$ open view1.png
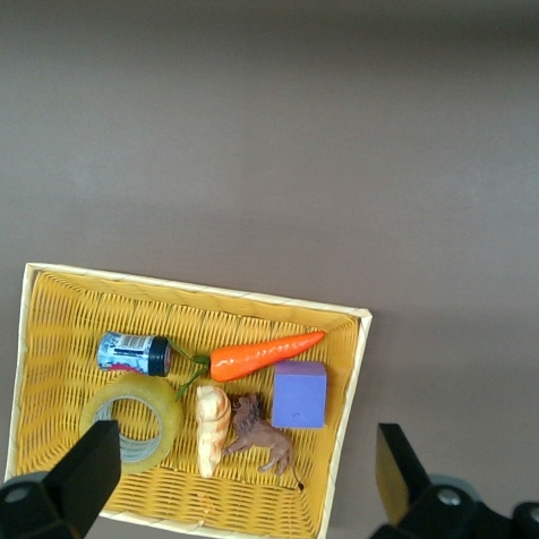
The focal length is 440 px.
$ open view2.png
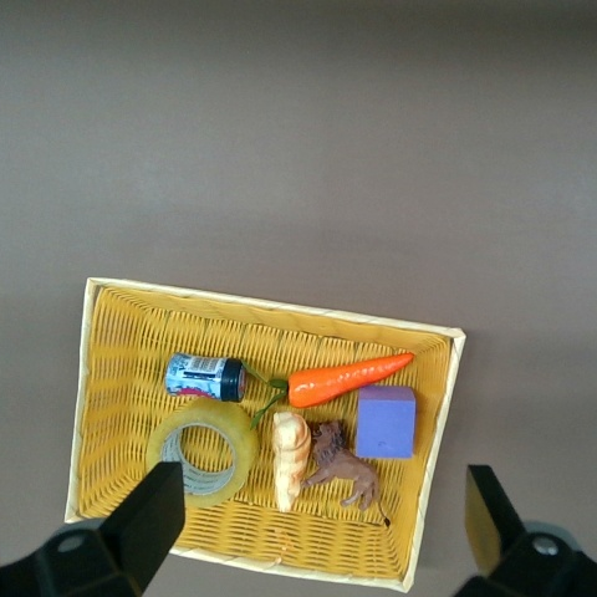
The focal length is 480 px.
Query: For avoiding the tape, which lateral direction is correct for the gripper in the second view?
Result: right
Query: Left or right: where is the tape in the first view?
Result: left
